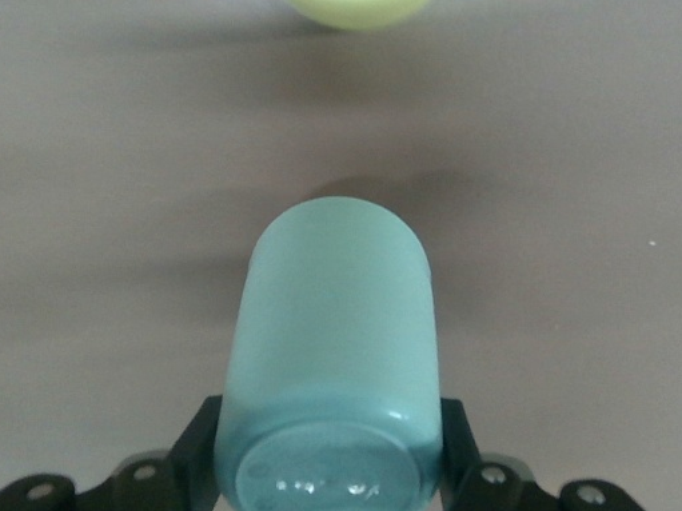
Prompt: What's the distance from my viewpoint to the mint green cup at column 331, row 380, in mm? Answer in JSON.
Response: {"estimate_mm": 126}

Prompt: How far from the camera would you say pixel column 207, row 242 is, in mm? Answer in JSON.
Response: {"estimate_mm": 227}

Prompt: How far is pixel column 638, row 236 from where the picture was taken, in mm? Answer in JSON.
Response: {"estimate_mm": 220}

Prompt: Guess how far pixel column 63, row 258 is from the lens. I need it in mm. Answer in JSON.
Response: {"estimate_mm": 233}

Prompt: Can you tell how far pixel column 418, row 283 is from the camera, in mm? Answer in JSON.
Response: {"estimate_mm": 174}

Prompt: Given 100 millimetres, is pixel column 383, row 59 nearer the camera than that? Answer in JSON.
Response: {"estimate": false}

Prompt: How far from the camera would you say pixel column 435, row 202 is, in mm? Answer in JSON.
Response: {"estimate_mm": 216}

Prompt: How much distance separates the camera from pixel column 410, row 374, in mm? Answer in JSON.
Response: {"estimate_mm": 134}

